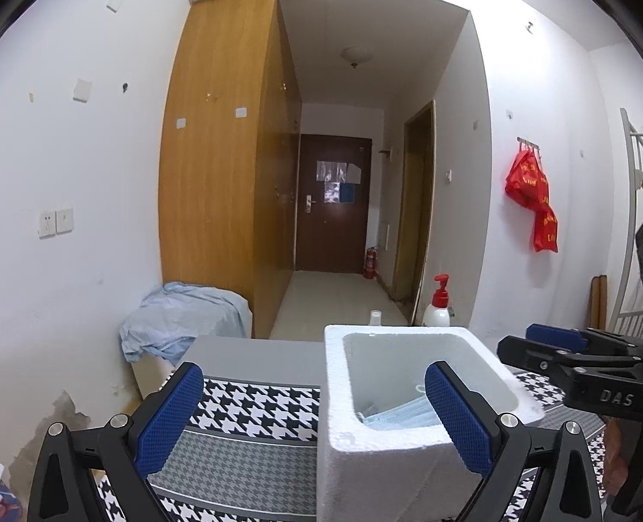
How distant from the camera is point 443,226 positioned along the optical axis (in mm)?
1836

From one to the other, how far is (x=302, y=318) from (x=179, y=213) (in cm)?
147.5

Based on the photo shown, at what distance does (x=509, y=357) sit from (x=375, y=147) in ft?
13.110

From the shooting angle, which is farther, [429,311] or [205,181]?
[205,181]

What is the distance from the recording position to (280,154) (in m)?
2.069

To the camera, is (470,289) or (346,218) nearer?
(470,289)

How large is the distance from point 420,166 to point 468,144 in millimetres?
1198

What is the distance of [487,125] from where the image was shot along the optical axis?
1177 millimetres

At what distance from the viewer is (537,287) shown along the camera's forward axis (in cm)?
133.2

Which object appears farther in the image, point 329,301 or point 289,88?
point 329,301

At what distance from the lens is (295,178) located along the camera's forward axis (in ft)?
11.912

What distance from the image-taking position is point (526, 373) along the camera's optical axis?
0.423 metres

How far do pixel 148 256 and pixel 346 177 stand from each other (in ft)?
10.060

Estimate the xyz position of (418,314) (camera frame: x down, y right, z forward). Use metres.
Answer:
(0.456, 0.856, 2.199)

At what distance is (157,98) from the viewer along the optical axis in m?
1.089

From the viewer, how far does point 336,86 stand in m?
2.860

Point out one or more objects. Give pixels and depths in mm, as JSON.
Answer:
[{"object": "white foam box", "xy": [398, 452], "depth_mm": 125}]

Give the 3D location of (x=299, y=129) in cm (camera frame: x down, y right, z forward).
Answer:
(-190.9, -30.7, 352.4)
